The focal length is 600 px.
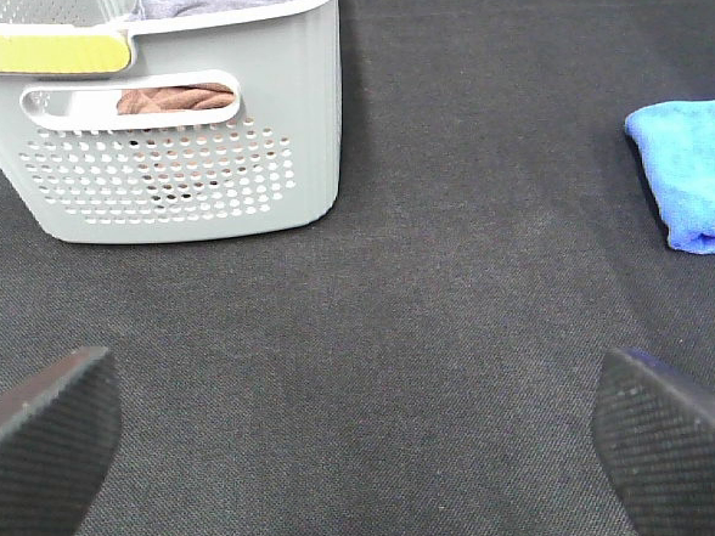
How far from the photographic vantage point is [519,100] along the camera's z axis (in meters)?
0.509

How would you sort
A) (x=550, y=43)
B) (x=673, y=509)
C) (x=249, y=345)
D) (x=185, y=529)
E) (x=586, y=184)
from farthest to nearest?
(x=550, y=43), (x=586, y=184), (x=249, y=345), (x=185, y=529), (x=673, y=509)

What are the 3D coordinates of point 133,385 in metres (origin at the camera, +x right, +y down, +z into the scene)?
(-0.132, 0.069, 0.362)

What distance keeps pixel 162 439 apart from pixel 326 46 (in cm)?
23.4

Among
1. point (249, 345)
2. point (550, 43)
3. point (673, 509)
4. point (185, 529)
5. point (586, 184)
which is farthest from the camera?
point (550, 43)

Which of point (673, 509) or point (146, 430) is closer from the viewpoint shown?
point (673, 509)

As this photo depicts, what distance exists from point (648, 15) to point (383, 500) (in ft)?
1.731

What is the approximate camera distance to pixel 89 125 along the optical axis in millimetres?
325

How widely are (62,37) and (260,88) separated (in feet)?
0.313

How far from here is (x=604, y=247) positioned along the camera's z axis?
41.3cm

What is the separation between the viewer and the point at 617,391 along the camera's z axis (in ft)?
0.355

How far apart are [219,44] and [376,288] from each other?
181 millimetres

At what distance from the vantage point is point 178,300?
39.6 centimetres

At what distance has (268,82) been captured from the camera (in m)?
0.315

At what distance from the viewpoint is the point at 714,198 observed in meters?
0.398

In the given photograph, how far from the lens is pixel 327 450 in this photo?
33.7 cm

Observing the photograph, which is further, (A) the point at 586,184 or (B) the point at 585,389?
(A) the point at 586,184

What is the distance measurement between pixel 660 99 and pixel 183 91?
1.287 feet

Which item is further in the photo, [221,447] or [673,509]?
[221,447]

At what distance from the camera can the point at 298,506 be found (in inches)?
12.61

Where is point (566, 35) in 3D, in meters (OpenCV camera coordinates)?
(0.199, -0.222, 0.565)

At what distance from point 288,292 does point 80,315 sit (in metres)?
0.133

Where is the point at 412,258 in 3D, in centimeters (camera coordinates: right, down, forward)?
(3.8, -0.7, 40.9)
